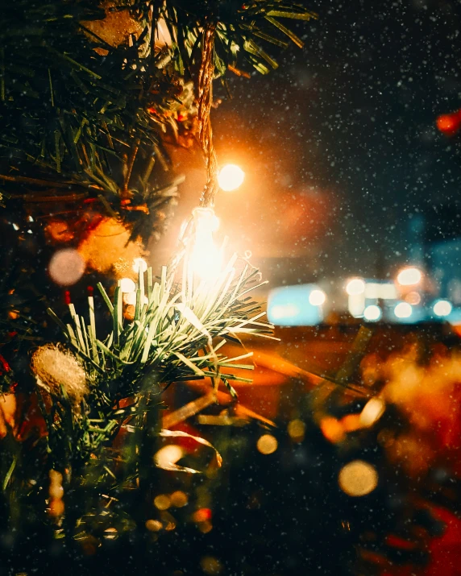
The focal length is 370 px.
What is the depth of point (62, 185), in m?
0.134
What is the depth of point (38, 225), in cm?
14.1
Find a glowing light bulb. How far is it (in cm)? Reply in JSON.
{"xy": [205, 245], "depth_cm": 13.0}
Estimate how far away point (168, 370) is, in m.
0.109
